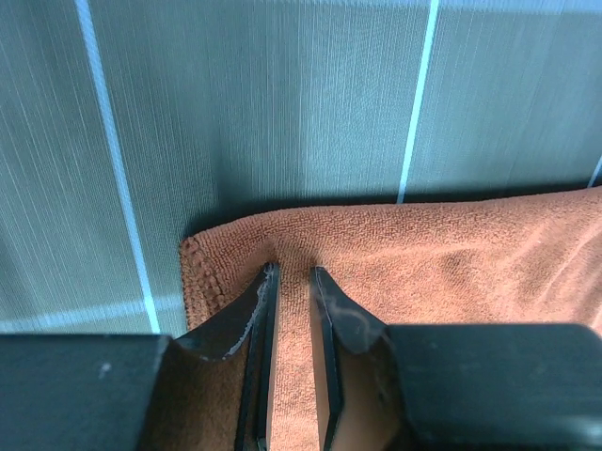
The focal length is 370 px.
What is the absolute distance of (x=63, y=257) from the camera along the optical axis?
12.6 centimetres

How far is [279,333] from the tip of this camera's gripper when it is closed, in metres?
0.029

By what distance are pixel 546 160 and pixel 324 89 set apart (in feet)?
0.375

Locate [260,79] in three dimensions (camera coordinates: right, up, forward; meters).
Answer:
(-0.013, 0.047, 0.116)

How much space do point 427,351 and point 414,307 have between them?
0.152m

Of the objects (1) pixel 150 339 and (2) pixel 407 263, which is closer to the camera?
(1) pixel 150 339

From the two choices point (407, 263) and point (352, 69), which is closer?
point (352, 69)

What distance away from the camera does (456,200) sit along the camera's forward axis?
0.537 ft

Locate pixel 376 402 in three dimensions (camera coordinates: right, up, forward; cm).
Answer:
(0.9, -2.1, 4.3)

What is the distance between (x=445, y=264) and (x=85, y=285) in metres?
0.150

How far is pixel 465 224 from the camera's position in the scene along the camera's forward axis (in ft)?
0.509

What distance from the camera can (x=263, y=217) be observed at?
0.136 metres

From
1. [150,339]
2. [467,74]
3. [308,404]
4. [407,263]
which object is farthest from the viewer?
[308,404]

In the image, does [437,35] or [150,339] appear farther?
[437,35]

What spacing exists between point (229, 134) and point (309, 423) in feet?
0.499

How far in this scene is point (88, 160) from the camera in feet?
0.371

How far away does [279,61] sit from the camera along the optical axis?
11.5 centimetres

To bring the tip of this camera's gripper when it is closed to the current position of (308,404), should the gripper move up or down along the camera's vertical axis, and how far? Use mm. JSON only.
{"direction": "down", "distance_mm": 71}

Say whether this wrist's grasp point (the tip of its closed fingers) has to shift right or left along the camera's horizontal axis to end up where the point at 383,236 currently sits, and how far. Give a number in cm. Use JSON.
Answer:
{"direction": "right", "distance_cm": 3.6}

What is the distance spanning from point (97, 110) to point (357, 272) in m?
0.112

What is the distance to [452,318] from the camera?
187mm

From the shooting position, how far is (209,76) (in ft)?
0.364

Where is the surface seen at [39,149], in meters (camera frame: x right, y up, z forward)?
(-0.077, 0.023, 0.108)

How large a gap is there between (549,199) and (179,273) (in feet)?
0.553

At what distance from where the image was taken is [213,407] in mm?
51

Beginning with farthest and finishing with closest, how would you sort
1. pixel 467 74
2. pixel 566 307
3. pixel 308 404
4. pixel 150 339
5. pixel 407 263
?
1. pixel 566 307
2. pixel 308 404
3. pixel 407 263
4. pixel 467 74
5. pixel 150 339

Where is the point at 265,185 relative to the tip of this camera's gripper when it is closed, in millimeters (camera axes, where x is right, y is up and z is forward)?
(-10, 33, -15)
